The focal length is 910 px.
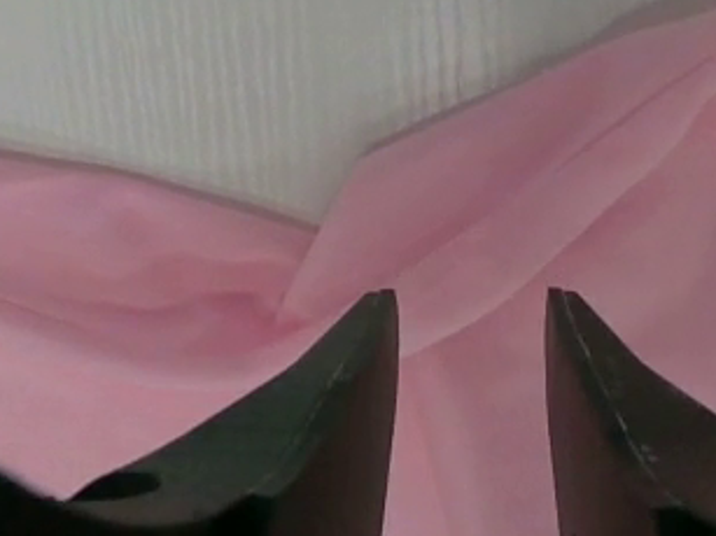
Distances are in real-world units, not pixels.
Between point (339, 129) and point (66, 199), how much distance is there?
0.289ft

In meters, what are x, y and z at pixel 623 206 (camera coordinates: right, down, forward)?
(0.071, -0.016, 0.236)

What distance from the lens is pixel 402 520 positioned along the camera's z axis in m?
0.297

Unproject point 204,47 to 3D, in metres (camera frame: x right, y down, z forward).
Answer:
(-0.041, -0.060, 0.250)

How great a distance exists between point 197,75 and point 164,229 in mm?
48

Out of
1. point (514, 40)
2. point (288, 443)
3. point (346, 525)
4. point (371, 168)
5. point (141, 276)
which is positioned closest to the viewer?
point (288, 443)

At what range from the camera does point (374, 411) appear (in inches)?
6.24

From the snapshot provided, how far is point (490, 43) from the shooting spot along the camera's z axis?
0.229 meters

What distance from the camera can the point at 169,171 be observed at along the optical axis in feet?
0.881

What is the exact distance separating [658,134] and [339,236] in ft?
0.301

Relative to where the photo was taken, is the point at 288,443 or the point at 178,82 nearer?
the point at 288,443

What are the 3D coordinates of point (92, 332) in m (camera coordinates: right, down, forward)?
(-0.082, 0.019, 0.298)

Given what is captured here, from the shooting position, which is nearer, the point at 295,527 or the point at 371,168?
the point at 295,527

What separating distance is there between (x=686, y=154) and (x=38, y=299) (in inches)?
7.90

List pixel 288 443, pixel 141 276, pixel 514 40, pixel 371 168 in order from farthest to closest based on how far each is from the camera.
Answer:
pixel 141 276 > pixel 371 168 > pixel 514 40 > pixel 288 443

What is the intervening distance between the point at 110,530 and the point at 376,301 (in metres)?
0.118

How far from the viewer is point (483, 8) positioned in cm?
22.6

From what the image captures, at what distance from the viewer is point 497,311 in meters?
0.256

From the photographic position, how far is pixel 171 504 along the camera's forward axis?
0.219ft

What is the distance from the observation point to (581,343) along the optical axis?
0.435ft

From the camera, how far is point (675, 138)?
220 millimetres

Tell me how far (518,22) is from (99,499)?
0.186 metres

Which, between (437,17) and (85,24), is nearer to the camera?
(437,17)
